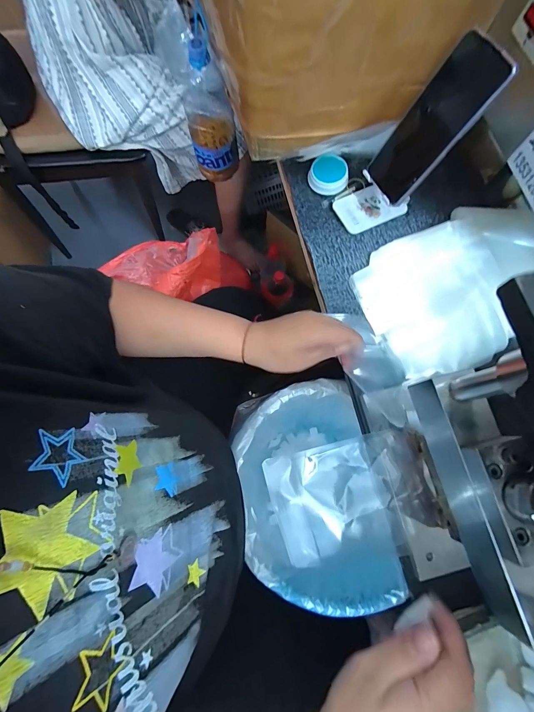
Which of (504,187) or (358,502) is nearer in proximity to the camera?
(358,502)

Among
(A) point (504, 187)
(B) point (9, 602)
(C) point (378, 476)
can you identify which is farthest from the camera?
(A) point (504, 187)

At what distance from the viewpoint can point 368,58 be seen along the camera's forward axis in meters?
0.37

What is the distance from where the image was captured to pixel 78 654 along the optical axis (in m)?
0.21

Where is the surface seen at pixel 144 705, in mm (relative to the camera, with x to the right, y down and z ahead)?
(-96, 274, 233)

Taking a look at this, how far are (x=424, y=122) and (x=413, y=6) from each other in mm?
111

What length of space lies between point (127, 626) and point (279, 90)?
621mm

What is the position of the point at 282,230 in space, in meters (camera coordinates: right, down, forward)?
(0.053, -0.423, 1.005)

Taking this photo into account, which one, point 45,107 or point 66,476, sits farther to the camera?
point 45,107

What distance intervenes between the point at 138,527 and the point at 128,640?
0.273 feet

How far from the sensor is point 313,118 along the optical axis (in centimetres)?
43.6

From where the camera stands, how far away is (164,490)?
0.33m

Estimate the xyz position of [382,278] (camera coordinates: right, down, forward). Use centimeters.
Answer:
(17.8, -12.0, 46.0)

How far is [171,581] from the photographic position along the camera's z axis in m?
0.30

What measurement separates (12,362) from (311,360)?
27.8 cm

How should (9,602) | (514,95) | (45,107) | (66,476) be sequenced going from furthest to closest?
1. (45,107)
2. (514,95)
3. (66,476)
4. (9,602)

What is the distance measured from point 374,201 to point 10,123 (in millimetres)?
1082

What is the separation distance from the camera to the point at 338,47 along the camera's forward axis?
0.36m

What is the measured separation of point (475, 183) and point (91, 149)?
3.061 ft

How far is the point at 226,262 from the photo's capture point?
3.330ft

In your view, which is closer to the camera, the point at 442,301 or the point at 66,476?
the point at 66,476

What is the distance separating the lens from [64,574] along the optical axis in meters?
0.22

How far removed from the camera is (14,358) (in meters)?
0.23
